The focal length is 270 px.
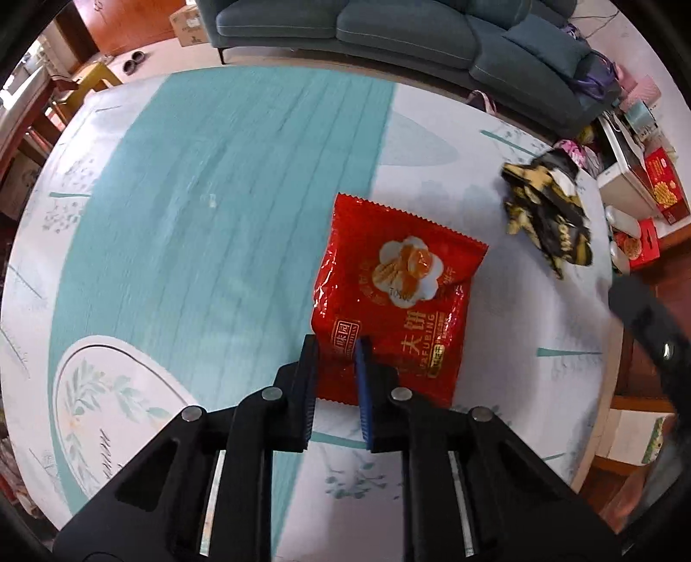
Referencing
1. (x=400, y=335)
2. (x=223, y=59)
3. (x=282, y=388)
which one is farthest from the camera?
(x=223, y=59)

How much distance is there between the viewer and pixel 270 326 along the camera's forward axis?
0.351 feet

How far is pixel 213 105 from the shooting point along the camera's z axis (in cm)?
13.8

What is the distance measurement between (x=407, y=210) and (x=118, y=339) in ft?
0.535

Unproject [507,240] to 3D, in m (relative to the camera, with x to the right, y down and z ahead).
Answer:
(0.092, -0.017, 0.124)

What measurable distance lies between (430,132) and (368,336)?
0.124 meters

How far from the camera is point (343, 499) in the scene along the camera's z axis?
0.289 feet

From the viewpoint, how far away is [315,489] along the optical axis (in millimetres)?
89

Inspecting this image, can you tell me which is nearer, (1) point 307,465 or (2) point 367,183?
(1) point 307,465

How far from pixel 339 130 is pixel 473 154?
0.083 metres

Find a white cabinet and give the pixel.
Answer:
[626, 173]

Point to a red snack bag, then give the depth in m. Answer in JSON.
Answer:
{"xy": [397, 298], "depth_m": 0.103}

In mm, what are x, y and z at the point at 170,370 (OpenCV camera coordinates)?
(-77, 45, 98)

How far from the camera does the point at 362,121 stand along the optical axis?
0.451 ft

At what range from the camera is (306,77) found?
0.148m

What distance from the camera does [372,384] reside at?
7.8cm

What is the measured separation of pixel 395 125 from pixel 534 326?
0.138 metres

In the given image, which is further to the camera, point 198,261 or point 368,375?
point 198,261

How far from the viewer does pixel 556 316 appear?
4.50 inches
